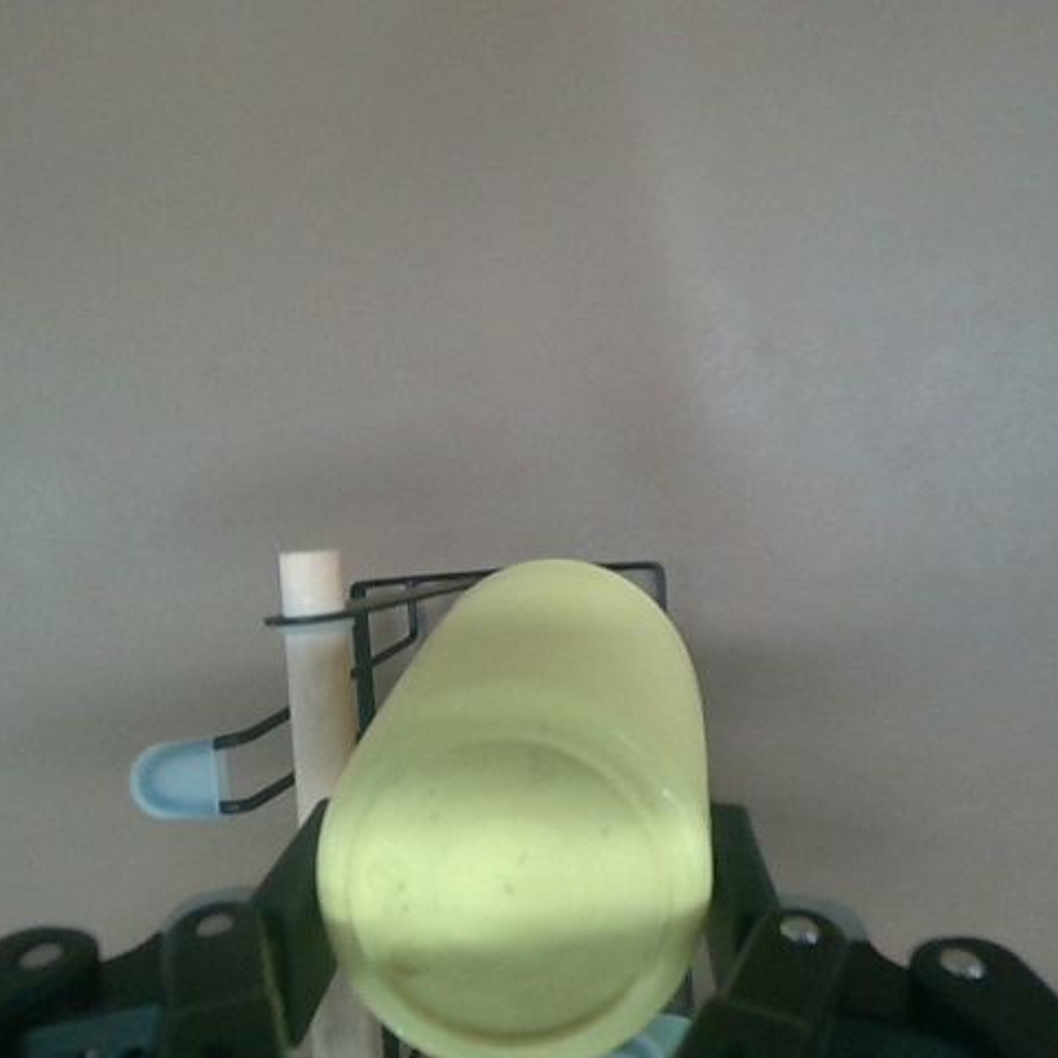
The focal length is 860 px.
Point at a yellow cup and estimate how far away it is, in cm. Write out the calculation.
Location: (516, 836)
Opposite edges: (329, 808), (708, 808)
Apparent span = 708 − 329 = 379 px
True span ≈ 5.6 cm
Distance from the camera = focal length × true span ÷ apparent span = 860 × 5.6 ÷ 379 = 12.7 cm
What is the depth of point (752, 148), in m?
0.342
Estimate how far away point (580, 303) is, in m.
0.355
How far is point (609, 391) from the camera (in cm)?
35.3
